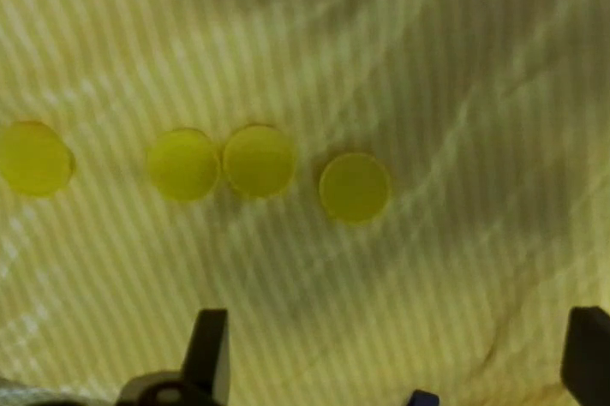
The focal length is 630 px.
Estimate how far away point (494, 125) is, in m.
0.257
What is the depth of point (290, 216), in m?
0.288
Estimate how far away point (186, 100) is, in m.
0.263
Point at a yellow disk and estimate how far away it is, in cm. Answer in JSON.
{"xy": [354, 184], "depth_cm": 27.9}
